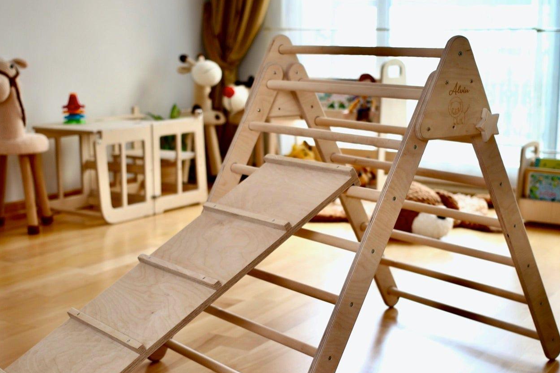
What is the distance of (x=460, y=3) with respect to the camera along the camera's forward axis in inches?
177

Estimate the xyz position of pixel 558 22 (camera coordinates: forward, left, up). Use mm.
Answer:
(4231, -1490, 876)

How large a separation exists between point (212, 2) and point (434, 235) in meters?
2.43

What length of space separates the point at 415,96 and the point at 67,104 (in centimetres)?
281

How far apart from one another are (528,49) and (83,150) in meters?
2.46

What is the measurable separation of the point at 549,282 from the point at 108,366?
76.8 inches

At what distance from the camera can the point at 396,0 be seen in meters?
4.74

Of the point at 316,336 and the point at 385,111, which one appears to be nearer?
the point at 316,336

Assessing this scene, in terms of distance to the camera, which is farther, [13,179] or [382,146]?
[13,179]

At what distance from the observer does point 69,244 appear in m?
3.64

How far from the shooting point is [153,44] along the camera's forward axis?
497cm

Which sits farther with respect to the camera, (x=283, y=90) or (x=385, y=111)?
(x=385, y=111)

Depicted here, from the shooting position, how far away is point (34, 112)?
13.8ft

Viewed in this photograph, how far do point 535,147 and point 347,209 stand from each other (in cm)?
207

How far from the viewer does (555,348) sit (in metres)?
2.28

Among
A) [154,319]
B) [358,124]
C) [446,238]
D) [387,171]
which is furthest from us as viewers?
[446,238]

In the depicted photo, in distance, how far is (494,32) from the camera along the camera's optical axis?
441 centimetres

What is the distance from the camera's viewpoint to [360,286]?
71.3 inches

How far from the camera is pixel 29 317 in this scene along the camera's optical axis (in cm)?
265

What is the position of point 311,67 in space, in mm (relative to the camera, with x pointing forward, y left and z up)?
(5150, -203, 776)

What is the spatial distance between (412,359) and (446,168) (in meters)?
2.55

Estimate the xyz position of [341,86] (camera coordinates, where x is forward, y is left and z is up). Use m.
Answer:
(2.08, -0.16, 0.26)

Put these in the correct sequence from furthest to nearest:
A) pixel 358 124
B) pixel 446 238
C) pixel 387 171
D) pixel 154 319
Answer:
pixel 446 238 → pixel 387 171 → pixel 358 124 → pixel 154 319
